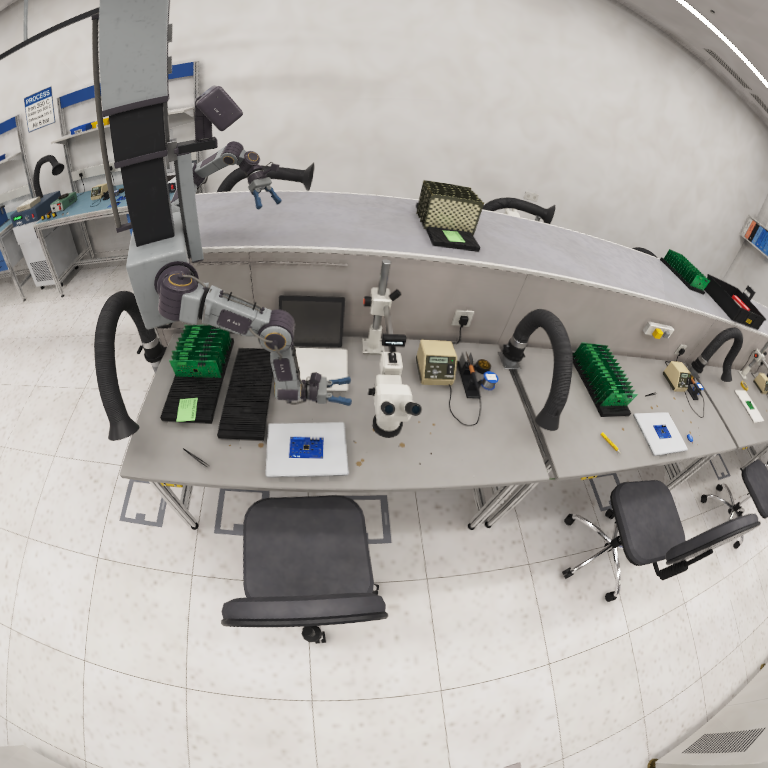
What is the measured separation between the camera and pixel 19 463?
149.3cm

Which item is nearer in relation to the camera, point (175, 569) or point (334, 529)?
point (334, 529)

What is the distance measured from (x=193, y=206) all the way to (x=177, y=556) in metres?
1.561

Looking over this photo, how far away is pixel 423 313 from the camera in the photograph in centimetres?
150.5

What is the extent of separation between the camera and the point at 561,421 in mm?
1384

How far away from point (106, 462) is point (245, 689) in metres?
1.470

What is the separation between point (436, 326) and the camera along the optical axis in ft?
5.131

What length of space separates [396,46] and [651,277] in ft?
8.534

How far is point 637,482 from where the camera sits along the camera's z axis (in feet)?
4.882

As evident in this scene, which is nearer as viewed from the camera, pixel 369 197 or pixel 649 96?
pixel 369 197

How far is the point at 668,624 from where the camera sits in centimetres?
138.6

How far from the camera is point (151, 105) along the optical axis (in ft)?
1.675

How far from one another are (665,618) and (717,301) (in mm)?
2146

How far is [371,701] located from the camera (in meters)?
1.151

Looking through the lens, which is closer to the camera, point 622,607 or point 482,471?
point 482,471

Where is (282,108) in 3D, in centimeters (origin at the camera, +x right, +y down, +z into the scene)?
(-86.1, -233.6, 238.6)

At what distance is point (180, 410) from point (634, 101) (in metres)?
4.497

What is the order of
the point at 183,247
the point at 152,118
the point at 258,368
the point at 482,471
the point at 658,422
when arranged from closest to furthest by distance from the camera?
the point at 152,118 → the point at 183,247 → the point at 482,471 → the point at 258,368 → the point at 658,422

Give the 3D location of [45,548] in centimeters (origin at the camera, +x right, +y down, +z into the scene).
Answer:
(-187.4, 91.1, 124.0)

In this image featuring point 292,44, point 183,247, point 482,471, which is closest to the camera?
point 183,247

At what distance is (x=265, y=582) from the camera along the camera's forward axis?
1.038 meters

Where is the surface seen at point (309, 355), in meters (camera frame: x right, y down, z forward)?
(-0.295, -0.113, 1.418)

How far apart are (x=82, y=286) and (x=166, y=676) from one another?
3.566 metres
